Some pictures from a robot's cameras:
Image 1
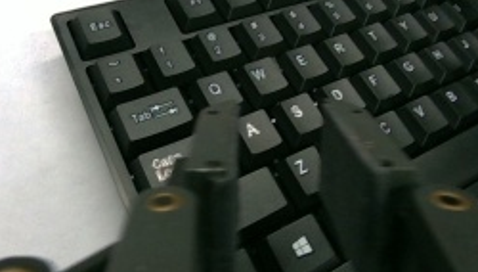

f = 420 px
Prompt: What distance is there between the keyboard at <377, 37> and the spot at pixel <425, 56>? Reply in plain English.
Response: The real-world distance between the keyboard at <377, 37> and the spot at pixel <425, 56> is approximately 2.3 centimetres.

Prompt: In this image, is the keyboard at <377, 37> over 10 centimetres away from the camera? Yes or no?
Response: Yes.

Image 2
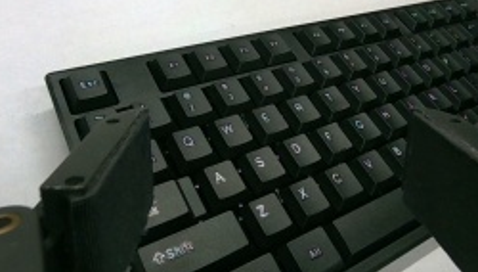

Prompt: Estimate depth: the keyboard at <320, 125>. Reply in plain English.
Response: Looking through the camera, the keyboard at <320, 125> is about 19.4 centimetres away.

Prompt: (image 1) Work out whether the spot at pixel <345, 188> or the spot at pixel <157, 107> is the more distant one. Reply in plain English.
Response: In terms of distance to the camera, between the spot at pixel <345, 188> and the spot at pixel <157, 107> the larger belongs to the spot at pixel <157, 107>.

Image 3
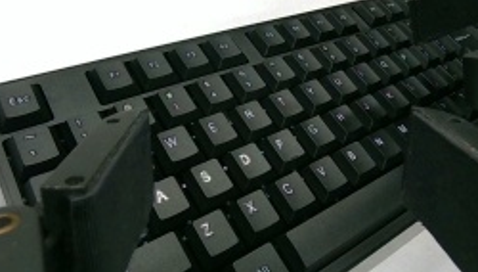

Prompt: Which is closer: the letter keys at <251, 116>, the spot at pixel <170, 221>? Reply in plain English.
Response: Of the letter keys at <251, 116> and the spot at pixel <170, 221>, the camera is closer to the spot at pixel <170, 221>.

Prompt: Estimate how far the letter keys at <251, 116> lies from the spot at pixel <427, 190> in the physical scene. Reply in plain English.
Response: distance from the spot at pixel <427, 190> to the letter keys at <251, 116> is roughly 10.1 centimetres

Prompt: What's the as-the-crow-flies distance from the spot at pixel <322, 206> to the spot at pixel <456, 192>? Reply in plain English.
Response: In the real scene, the spot at pixel <322, 206> and the spot at pixel <456, 192> are separated by 9.5 centimetres, point to point.

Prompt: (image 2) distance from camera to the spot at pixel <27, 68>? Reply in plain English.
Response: The distance from the camera to the spot at pixel <27, 68> is 19.6 centimetres.

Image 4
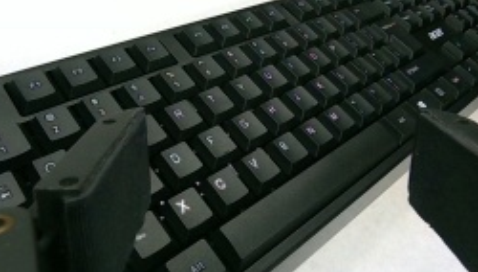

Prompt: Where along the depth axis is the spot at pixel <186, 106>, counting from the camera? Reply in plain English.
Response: The distance from the camera to the spot at pixel <186, 106> comes out to 18.8 centimetres.

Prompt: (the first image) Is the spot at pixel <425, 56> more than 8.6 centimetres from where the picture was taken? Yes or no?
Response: Yes.

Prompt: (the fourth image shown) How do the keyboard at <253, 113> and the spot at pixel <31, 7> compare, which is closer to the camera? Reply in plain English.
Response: The keyboard at <253, 113> and the spot at pixel <31, 7> differ in depth, and the closer of them is the keyboard at <253, 113>.

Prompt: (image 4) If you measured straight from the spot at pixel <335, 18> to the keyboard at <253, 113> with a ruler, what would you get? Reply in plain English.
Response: Going straight from the spot at pixel <335, 18> to the keyboard at <253, 113> covers 11.2 centimetres.

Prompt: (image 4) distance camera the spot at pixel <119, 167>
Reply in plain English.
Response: The camera is separated from the spot at pixel <119, 167> by 8.3 centimetres.

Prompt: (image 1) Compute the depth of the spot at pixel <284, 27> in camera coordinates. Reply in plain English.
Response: The spot at pixel <284, 27> has a depth from the camera of 16.8 centimetres.

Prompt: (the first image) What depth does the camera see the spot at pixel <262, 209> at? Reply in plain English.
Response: From where the picture was taken, the spot at pixel <262, 209> is about 12.8 centimetres away.

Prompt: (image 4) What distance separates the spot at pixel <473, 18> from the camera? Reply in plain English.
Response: Seen from the camera, the spot at pixel <473, 18> lies at a depth of 33.7 centimetres.

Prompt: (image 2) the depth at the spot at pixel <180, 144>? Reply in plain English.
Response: The spot at pixel <180, 144> appears at a camera distance of 16.4 centimetres.

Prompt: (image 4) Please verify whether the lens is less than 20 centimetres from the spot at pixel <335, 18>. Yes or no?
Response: No.

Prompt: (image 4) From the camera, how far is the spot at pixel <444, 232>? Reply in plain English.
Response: The estimated depth of the spot at pixel <444, 232> from the camera is 9.0 centimetres.

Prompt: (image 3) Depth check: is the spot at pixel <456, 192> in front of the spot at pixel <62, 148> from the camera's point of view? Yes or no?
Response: Yes.

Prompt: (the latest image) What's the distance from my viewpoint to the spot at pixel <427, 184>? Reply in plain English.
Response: The spot at pixel <427, 184> is at a depth of 9.4 centimetres.

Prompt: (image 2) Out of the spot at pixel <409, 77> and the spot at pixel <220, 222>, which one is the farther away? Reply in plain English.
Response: Checking the spot at pixel <409, 77> against the spot at pixel <220, 222>, the farther from the camera turns out to be the spot at pixel <409, 77>.

